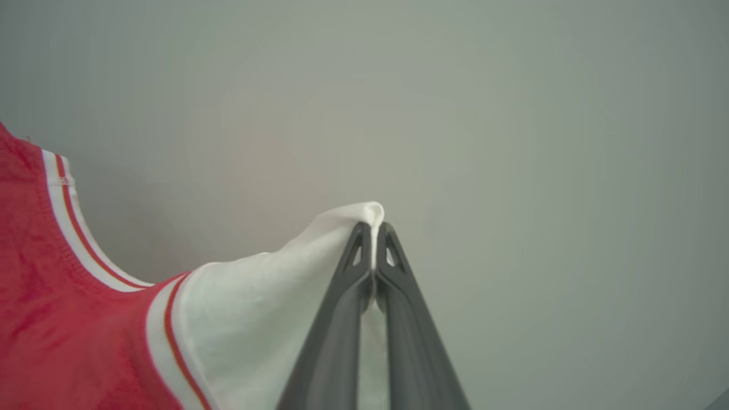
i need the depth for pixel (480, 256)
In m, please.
around 0.293m
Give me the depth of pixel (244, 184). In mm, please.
around 315mm
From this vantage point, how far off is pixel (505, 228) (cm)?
around 28.2cm
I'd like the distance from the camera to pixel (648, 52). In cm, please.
around 22.5cm
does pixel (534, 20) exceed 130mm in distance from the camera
yep
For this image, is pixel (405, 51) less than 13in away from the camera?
yep
